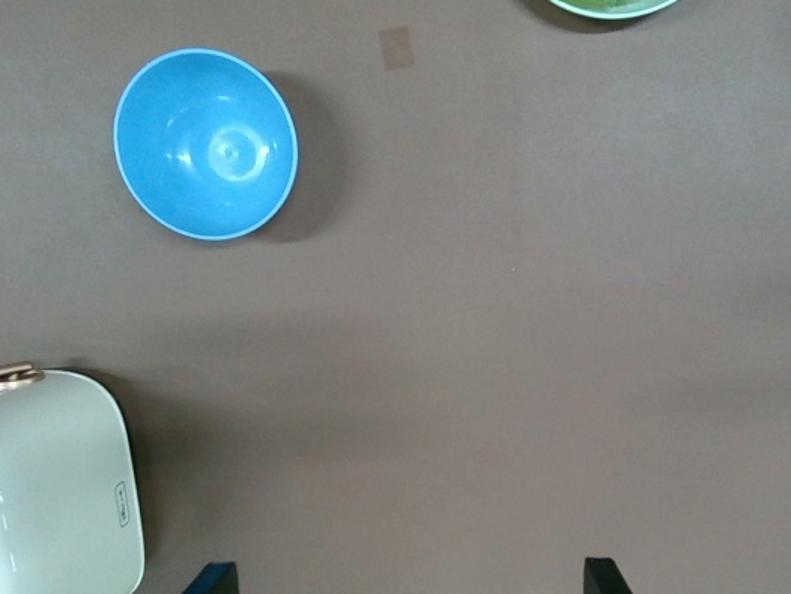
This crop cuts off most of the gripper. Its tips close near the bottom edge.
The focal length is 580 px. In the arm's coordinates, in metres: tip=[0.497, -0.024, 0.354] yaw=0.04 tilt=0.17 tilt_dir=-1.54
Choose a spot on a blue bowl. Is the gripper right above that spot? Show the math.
Blue bowl: at (203, 133)
Spot straight below the gripper: (439, 318)
Gap right in the picture ≈ -0.185 m
Gap up in the picture ≈ 0.159 m
Picture right, in the arm's axes = (cos(yaw), sin(yaw)) = (cos(0.04), sin(0.04)) = (0.999, 0.040)
Picture up, in the arm's axes = (-sin(yaw), cos(yaw)) = (-0.040, 0.999)
Move = gap right × picture right + gap up × picture up = -0.185 × (0.999, 0.040) + 0.159 × (-0.040, 0.999) = (-0.191, 0.151) m
New position = tip + move = (0.497, -0.024) + (-0.191, 0.151) = (0.306, 0.127) m
Length of the move = √((-0.191)² + 0.151²) = 0.243 m
Lined up (within 0.02 m)? 0.243 ≥ 0.02, so no
